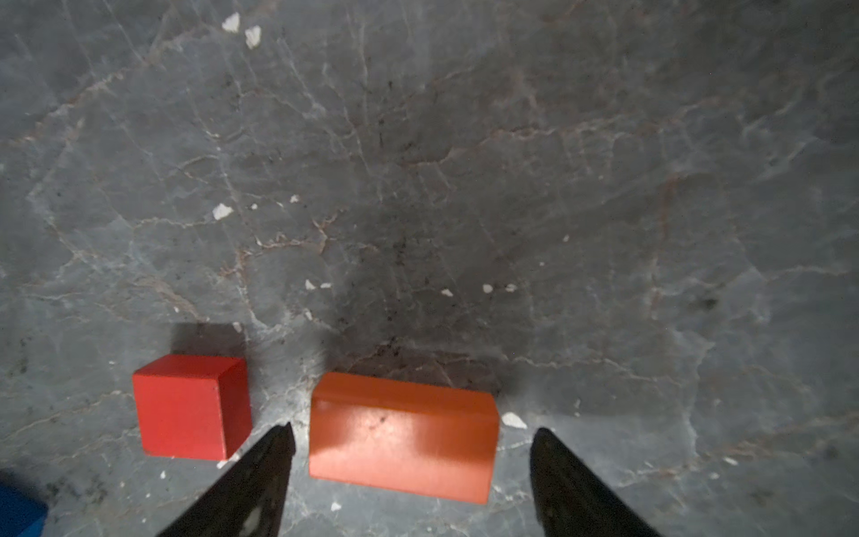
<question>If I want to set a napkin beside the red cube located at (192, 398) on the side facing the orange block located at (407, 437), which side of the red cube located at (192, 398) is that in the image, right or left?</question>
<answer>right</answer>
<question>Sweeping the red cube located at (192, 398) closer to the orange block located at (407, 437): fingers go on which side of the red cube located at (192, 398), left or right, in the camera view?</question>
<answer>left</answer>
